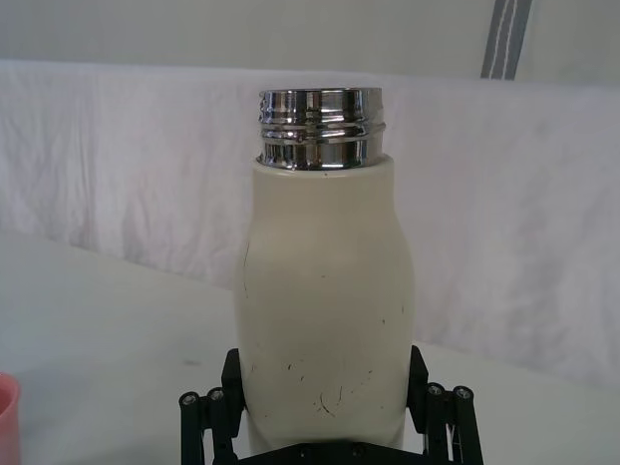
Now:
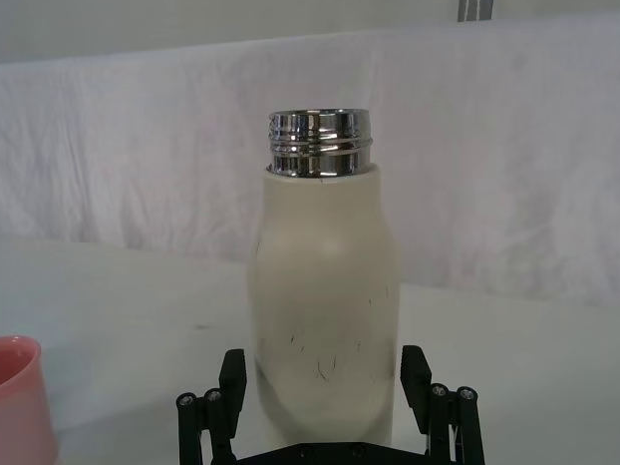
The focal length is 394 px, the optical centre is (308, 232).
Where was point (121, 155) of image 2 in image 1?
[130, 165]
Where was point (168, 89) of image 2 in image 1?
[186, 108]
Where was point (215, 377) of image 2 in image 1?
hidden
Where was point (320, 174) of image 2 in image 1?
moved
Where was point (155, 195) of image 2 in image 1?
[160, 209]
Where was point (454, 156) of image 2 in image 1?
[465, 213]
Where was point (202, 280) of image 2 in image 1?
[197, 306]
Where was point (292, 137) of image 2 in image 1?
moved
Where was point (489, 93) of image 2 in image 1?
[508, 156]
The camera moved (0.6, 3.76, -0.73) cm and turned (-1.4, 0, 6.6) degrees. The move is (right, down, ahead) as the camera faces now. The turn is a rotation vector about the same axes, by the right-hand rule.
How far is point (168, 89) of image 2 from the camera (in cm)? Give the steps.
Same point in image 1: (186, 108)
Lens distortion: small
With the camera's turn undone = (186, 108) rotated by (1.4, 0, -6.6) degrees = (171, 112)
Parallax in y = 112 - 89 = 23 px
Pixels from centre = 112 - 232 = -120 px
Depth = (focal length * move down - pixels from centre * move ahead) / parallax = (394 * 3.76 - (-120) * (-0.73)) / 23 = (1481.44 - 87.6) / 23 = 1393.84 / 23 = 60.6 cm
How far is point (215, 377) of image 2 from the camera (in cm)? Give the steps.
Same point in image 1: hidden, so can't triangulate
Estimated depth ~ 34.6 cm
